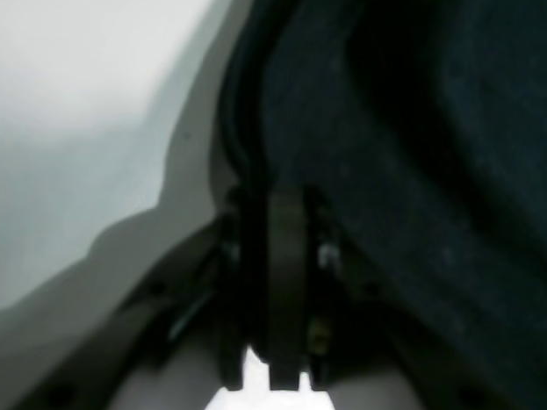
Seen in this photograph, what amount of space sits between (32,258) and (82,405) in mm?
60

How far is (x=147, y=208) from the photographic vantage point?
0.396 feet

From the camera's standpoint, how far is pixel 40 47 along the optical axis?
11.3cm

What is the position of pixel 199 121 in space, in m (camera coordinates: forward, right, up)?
(0.128, -0.020, 0.022)

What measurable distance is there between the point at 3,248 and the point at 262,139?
66 mm

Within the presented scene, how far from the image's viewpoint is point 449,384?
64 millimetres

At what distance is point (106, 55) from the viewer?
0.392 ft

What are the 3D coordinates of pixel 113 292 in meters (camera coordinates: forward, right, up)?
(0.116, -0.039, -0.022)

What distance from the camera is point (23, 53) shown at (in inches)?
4.39

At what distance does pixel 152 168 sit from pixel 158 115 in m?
0.014

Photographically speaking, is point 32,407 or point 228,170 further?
point 228,170

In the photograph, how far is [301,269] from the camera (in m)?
0.096

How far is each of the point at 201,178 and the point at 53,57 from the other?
0.149 ft

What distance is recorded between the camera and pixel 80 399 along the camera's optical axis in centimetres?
6.0

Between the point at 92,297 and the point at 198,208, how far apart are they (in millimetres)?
34

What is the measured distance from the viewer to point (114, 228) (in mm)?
117

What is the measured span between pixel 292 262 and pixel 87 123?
6.2 centimetres

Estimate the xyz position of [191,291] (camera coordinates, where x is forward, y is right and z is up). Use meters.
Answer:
(0.082, -0.014, -0.015)

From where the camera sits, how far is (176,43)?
0.127 metres

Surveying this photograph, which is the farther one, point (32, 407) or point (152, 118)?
point (152, 118)
